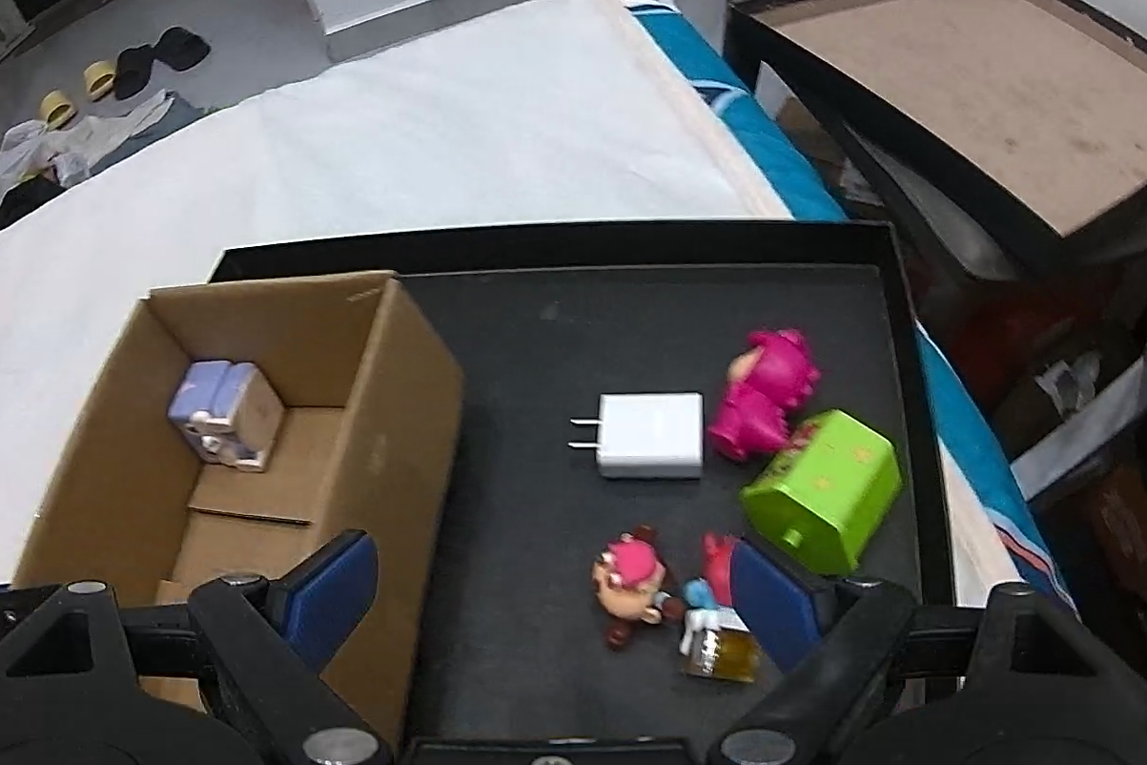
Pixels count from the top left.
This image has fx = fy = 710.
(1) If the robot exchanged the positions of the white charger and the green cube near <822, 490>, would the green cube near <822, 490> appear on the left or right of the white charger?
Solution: left
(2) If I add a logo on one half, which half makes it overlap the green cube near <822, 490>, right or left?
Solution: right
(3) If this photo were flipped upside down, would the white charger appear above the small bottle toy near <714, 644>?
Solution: no
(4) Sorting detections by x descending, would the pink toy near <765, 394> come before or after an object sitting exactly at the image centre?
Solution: before
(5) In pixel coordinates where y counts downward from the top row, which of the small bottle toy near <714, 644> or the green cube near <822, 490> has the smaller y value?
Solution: the green cube
